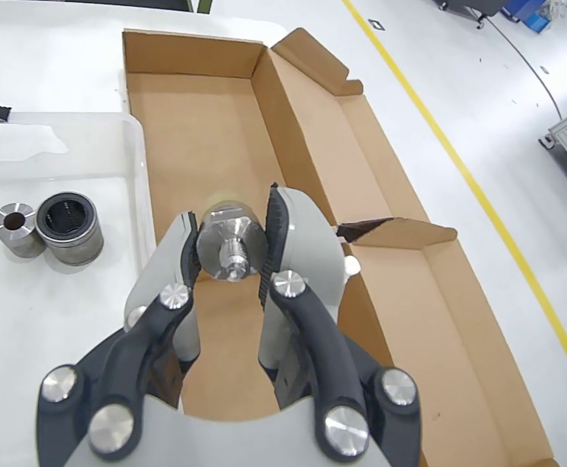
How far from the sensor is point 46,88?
0.37 metres

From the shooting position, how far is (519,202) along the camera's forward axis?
194.7cm

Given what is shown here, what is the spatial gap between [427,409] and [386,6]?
3035 mm

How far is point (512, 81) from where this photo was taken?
2.90 metres

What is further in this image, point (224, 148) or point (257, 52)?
point (257, 52)

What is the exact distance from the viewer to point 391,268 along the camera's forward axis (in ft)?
1.36

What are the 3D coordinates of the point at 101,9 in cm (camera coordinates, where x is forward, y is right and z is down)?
(45.6, -30.4, -37.6)

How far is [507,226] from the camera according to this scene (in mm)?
1781

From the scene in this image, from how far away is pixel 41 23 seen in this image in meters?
0.40

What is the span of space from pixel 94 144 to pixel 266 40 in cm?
42.2

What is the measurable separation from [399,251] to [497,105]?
8.792ft

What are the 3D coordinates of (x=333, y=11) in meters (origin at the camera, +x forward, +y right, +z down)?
(2.074, 0.349, -1.528)

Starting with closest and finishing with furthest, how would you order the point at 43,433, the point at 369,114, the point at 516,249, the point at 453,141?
the point at 43,433 → the point at 369,114 → the point at 516,249 → the point at 453,141

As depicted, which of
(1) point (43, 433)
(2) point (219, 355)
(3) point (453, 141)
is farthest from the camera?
(3) point (453, 141)

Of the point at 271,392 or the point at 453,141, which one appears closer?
the point at 271,392

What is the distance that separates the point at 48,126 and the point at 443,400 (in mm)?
507

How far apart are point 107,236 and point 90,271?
43 mm

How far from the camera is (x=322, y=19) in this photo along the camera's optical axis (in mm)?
1963

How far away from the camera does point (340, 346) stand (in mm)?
77

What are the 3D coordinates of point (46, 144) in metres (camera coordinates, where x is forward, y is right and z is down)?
(0.284, -0.243, -0.090)

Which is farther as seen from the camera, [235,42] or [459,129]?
[459,129]

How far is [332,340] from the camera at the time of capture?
0.255 ft
